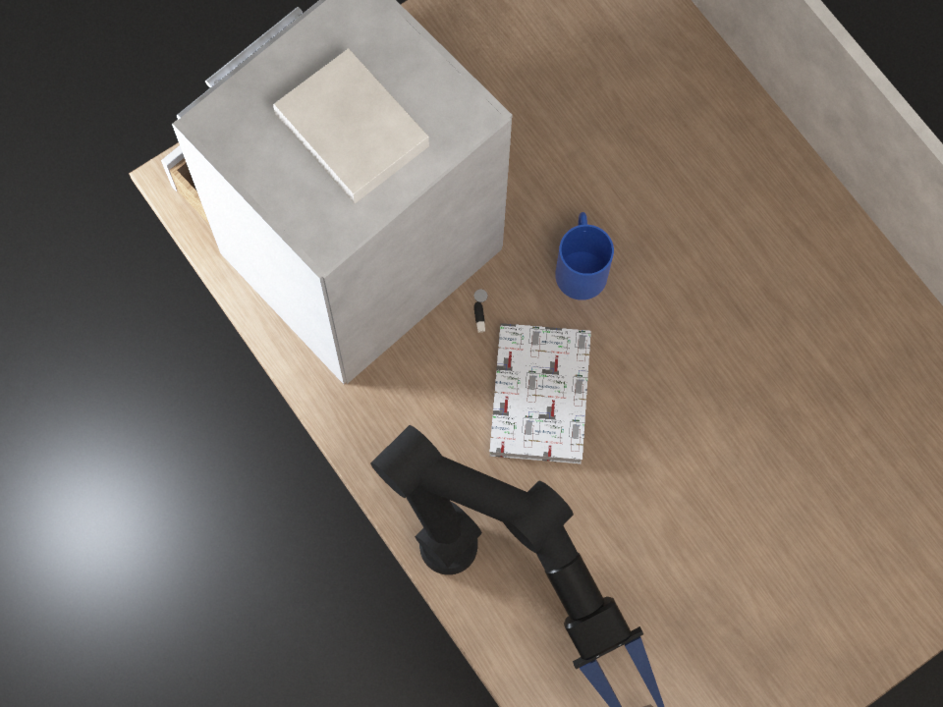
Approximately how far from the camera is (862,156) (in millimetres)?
2633

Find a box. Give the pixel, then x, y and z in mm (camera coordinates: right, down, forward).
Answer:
(351, 126), at (-154, -290, 2212)

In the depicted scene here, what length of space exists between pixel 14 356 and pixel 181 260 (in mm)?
363

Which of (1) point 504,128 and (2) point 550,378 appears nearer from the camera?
(1) point 504,128

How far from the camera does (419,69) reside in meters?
2.272

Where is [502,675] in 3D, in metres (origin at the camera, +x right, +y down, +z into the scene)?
(0.045, 0.469, 2.523)

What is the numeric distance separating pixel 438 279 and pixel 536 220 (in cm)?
23.6

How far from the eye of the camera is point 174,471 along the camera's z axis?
3.222 m

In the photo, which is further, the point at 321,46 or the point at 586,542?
the point at 586,542

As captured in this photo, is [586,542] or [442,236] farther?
[586,542]

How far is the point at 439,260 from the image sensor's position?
8.228 ft

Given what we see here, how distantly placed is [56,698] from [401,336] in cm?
100.1

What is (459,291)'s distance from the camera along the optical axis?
106.11 inches

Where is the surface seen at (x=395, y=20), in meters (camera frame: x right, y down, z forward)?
(-0.101, -0.441, 2.293)

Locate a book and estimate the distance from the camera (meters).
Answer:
(540, 394), 2.617 meters

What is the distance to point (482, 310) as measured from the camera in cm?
267.4

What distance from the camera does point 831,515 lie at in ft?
8.519

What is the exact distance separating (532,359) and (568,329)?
73 mm

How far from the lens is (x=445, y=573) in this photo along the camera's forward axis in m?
2.554
